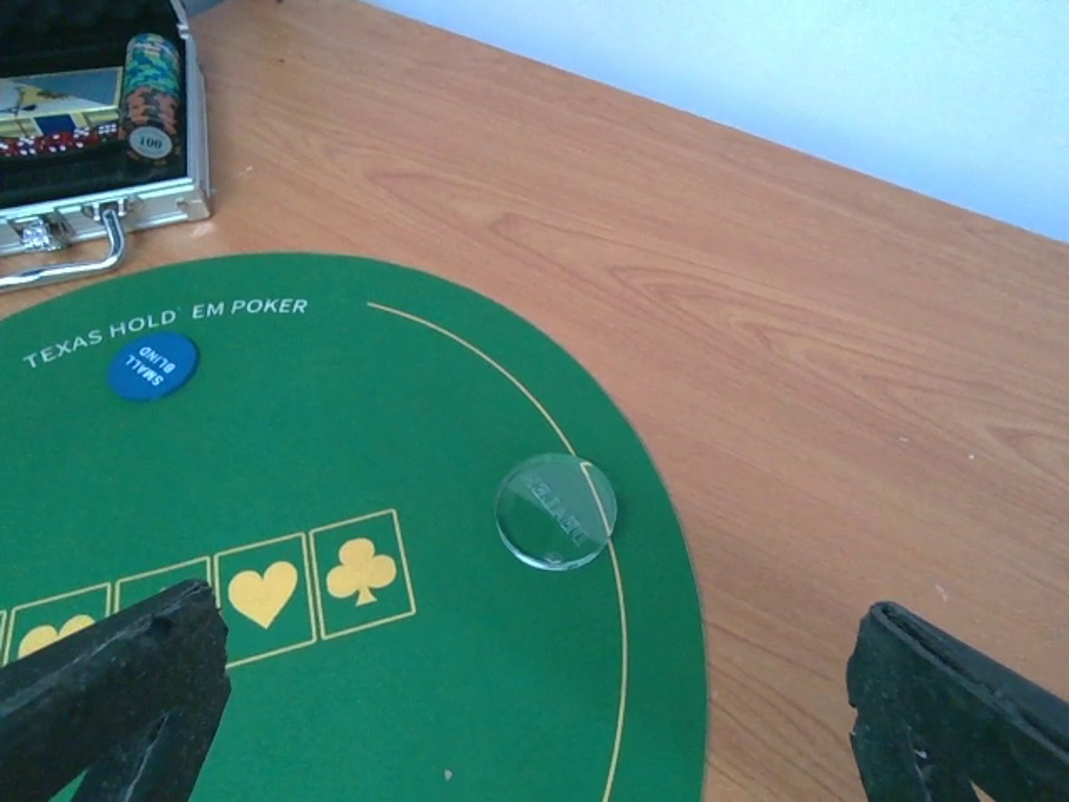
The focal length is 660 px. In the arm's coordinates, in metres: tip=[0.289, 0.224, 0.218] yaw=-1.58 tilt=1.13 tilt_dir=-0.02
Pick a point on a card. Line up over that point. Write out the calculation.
Card: at (264, 583)
Spot straight below the gripper: (533, 788)
Gap right in the picture ≈ -0.128 m
Gap up in the picture ≈ 0.082 m
Picture right, in the arm's axes = (cos(yaw), sin(yaw)) = (cos(-1.58), sin(-1.58)) = (-0.009, -1.000)
Picture up, in the arm's axes = (-sin(yaw), cos(yaw)) = (1.000, -0.009)
Move = gap right × picture right + gap up × picture up = -0.128 × (-0.009, -1.000) + 0.082 × (1.000, -0.009) = (0.083, 0.127) m
Target = tip + move = (0.289, 0.224) + (0.083, 0.127) = (0.372, 0.351) m
Distance to move = √(0.083² + 0.127²) = 0.152 m
Lined up already (within 0.02 m)? 0.152 ≥ 0.02, so no
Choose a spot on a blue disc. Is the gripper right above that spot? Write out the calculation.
Blue disc: at (154, 366)
Spot straight below the gripper: (533, 788)
Gap right in the picture ≈ -0.222 m
Gap up in the picture ≈ 0.207 m
Picture right, in the arm's axes = (cos(yaw), sin(yaw)) = (cos(-1.58), sin(-1.58)) = (-0.009, -1.000)
Picture up, in the arm's axes = (-sin(yaw), cos(yaw)) = (1.000, -0.009)
Move = gap right × picture right + gap up × picture up = -0.222 × (-0.009, -1.000) + 0.207 × (1.000, -0.009) = (0.209, 0.220) m
Target = tip + move = (0.289, 0.224) + (0.209, 0.220) = (0.498, 0.444) m
Distance to move = √(0.209² + 0.220²) = 0.303 m
Lined up (within 0.02 m)? 0.303 ≥ 0.02, so no
